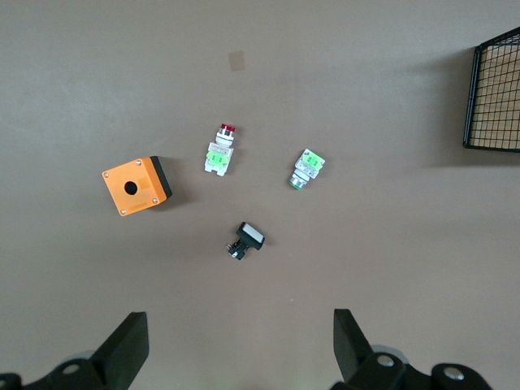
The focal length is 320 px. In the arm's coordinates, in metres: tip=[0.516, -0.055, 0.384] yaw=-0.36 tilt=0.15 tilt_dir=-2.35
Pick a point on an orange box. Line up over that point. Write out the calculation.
Orange box: at (138, 184)
Going straight down, the gripper lands at: (270, 183)
Error right in the image ≈ -0.205 m
Error up in the image ≈ 0.011 m
Image right, in the arm's axes = (cos(yaw), sin(yaw)) = (cos(-0.36), sin(-0.36)) = (0.936, -0.352)
Image up, in the arm's axes = (-sin(yaw), cos(yaw)) = (0.352, 0.936)
Move = error right × image right + error up × image up = -0.205 × (0.936, -0.352) + 0.011 × (0.352, 0.936) = (-0.188, 0.082) m
Goal = tip + move = (0.516, -0.055) + (-0.188, 0.082) = (0.328, 0.027) m
Distance to move = √((-0.188)² + 0.082²) = 0.205 m
Lined up before moving (within 0.02 m)? 0.205 ≥ 0.02, so no
